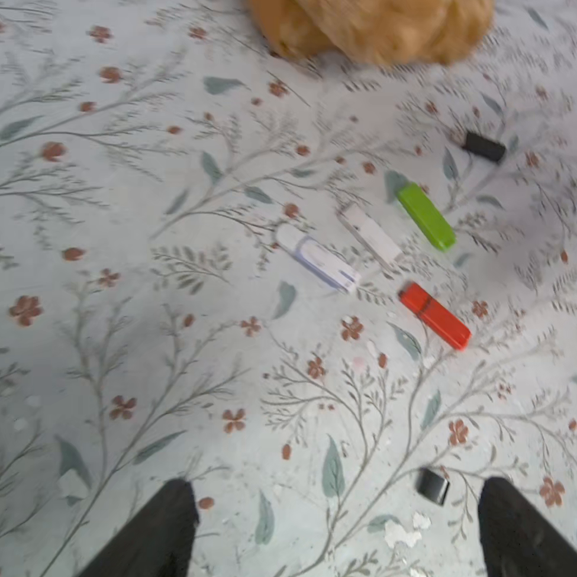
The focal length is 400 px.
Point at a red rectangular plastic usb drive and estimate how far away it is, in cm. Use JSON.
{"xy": [434, 316], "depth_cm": 28.6}
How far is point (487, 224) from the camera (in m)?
0.341
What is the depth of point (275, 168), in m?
0.298
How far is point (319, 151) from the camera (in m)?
0.313
